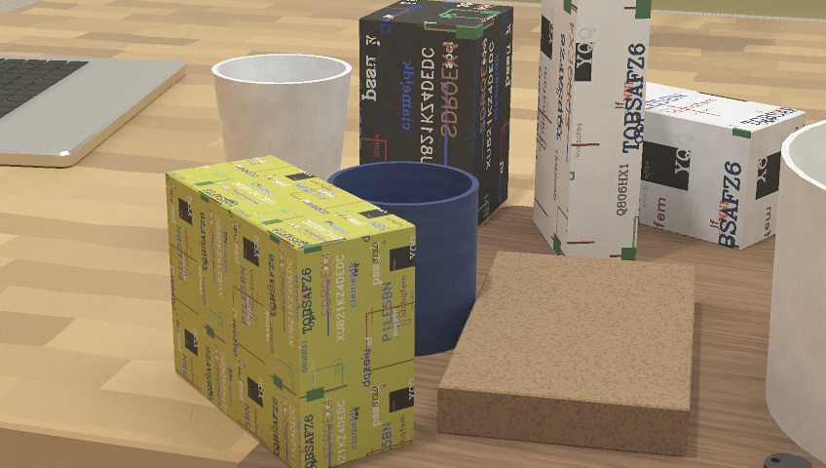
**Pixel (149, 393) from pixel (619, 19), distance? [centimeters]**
About 31.9 centimetres.

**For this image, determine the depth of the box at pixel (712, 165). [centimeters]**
About 84.8 centimetres.

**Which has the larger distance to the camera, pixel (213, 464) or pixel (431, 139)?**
Pixel (431, 139).

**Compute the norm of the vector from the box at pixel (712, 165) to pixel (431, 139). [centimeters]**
About 16.7 centimetres.

